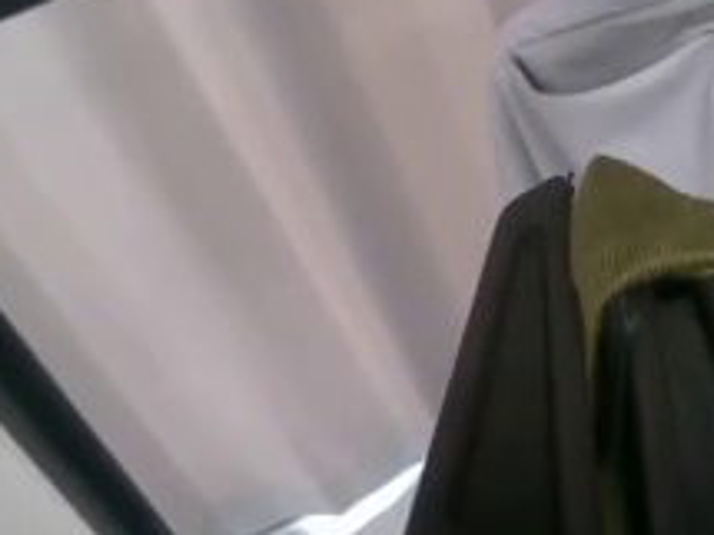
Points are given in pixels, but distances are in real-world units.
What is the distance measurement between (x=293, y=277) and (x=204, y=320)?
4.44 inches

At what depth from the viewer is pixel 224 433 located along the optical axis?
1389mm

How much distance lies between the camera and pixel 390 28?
106.4 cm

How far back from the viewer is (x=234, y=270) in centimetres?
121.9

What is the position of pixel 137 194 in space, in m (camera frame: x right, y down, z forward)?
(-0.217, -0.073, 1.126)

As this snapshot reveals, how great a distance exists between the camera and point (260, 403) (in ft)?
4.50

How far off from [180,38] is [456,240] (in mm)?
412

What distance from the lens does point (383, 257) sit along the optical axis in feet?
4.12

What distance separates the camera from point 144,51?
1026 millimetres

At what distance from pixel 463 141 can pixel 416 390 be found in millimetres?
387

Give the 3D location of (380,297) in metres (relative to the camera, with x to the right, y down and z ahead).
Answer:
(0.033, 0.037, 1.296)

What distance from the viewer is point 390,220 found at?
1222 mm

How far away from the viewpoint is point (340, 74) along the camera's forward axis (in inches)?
42.64

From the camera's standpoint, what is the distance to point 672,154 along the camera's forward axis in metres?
0.44

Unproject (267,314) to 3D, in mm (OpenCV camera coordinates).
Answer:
(-98, 55, 1273)

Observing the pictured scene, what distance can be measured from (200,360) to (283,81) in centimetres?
38.3
